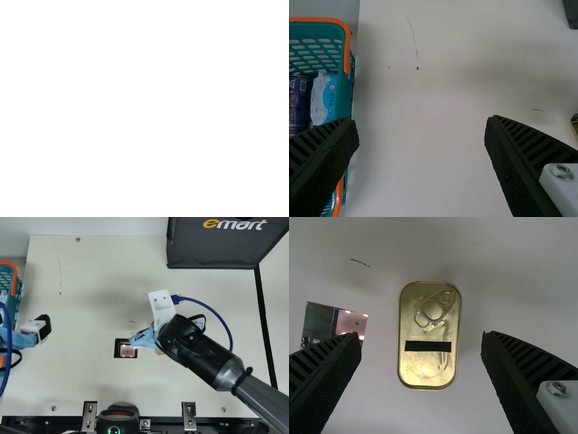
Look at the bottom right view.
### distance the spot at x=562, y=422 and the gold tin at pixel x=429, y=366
about 0.118 m

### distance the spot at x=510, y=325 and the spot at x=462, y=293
about 0.070 m

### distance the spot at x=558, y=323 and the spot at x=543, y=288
about 0.047 m

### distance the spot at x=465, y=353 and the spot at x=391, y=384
about 0.097 m

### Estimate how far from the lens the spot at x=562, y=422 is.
about 0.053 m

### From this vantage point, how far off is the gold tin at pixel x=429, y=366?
about 0.163 m

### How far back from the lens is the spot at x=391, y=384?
about 0.217 m

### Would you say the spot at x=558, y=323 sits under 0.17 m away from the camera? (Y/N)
N

